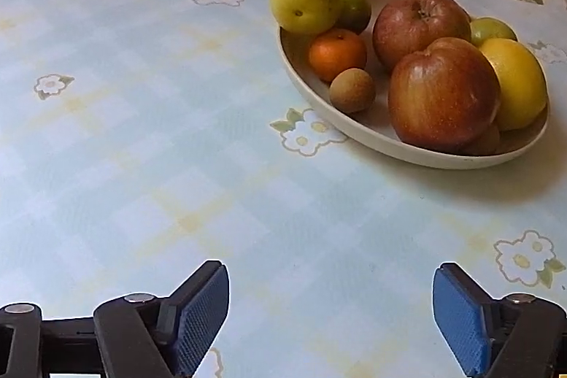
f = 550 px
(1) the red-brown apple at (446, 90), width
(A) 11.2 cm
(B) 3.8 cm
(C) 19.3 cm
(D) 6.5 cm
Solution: (D)
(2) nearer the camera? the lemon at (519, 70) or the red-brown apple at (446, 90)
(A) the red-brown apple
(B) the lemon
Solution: (A)
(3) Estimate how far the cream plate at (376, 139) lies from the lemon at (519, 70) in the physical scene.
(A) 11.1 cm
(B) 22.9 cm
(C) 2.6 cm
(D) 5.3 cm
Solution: (A)
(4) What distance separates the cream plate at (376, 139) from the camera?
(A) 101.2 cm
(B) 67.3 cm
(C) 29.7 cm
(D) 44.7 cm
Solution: (C)
